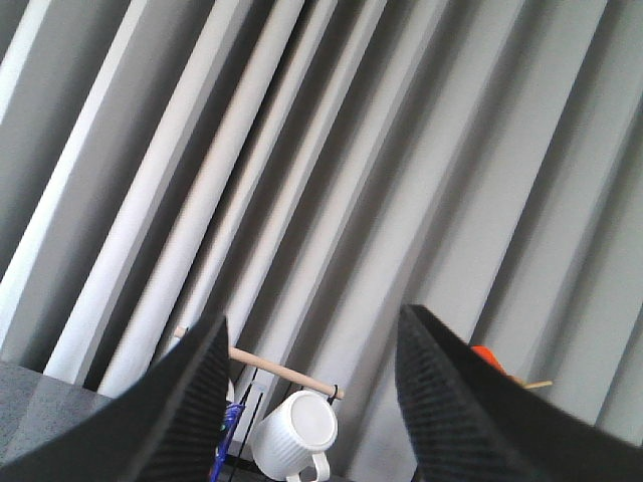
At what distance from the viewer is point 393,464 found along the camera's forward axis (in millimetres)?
874

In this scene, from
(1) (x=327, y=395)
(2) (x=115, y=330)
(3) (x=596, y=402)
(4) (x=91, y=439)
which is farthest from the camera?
(3) (x=596, y=402)

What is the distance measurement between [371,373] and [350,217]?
280mm

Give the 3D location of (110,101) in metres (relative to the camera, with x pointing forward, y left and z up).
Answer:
(0.737, 0.315, 0.174)

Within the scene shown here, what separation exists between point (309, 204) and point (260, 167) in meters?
0.109

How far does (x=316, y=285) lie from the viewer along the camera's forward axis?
2.682 ft

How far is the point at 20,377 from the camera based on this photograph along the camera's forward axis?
0.706m

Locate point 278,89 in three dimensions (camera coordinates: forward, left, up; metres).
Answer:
(0.783, 0.068, 0.205)

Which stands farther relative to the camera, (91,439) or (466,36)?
(466,36)

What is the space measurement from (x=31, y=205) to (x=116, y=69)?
24.7 cm

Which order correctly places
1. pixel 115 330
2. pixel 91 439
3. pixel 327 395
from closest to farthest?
1. pixel 91 439
2. pixel 327 395
3. pixel 115 330

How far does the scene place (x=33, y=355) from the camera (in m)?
0.760

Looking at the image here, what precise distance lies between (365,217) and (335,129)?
16.2 cm

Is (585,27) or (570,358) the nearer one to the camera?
(585,27)

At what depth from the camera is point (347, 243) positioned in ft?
2.849

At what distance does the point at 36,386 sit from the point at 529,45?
95.5 centimetres

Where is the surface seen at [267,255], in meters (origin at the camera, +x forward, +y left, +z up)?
(0.797, 0.088, -0.059)

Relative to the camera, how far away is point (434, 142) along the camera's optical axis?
84.3 cm

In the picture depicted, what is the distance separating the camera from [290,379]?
2.192ft

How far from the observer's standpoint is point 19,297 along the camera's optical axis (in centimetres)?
71.8

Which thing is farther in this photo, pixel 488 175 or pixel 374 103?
pixel 488 175

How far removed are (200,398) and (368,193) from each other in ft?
2.577

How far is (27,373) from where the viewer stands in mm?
723
